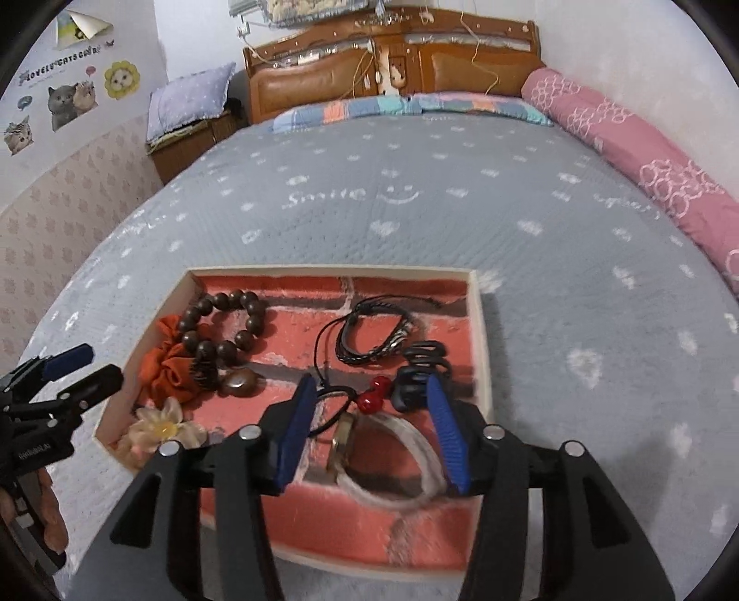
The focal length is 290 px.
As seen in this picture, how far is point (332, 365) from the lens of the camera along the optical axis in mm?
233

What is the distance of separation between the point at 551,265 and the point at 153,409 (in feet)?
1.432

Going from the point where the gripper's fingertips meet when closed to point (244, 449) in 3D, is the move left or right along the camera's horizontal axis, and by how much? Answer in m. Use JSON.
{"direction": "left", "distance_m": 0.036}

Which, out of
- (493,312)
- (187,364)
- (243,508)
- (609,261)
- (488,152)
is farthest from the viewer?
(488,152)

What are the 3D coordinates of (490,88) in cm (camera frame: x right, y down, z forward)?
(64.2, -114.9, 110.4)

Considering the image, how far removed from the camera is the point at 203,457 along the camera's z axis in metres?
0.066

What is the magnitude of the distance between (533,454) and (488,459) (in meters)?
0.017

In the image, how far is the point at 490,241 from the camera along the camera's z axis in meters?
0.329

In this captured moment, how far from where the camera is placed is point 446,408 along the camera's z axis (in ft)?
0.313

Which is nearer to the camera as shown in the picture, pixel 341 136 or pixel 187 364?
pixel 187 364

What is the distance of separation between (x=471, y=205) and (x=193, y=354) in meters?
0.412

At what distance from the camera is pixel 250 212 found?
475 millimetres

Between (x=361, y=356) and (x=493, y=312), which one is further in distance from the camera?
(x=493, y=312)

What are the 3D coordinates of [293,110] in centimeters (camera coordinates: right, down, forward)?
(-36.5, -91.2, 108.9)

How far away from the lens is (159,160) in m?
1.342

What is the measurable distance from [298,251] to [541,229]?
0.333 metres

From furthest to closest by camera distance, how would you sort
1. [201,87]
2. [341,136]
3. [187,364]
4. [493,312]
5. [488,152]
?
[201,87]
[341,136]
[488,152]
[493,312]
[187,364]

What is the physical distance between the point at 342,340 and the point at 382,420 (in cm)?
8.2

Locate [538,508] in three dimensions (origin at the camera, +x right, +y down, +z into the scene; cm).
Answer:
(11.3, 13.8, 12.9)

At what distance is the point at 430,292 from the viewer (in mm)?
269

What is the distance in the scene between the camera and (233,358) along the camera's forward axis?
235 millimetres

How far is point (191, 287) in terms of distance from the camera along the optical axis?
1.021 feet

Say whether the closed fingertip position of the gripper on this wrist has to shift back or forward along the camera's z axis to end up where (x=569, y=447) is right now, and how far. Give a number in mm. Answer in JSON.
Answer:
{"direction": "back", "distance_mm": 67}

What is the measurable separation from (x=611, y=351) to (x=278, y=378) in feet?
1.014

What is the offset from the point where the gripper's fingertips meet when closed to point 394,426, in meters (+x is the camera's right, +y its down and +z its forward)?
(0.014, 0.044, 0.046)

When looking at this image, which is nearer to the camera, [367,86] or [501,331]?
[501,331]

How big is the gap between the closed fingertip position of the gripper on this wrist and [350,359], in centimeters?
10.2
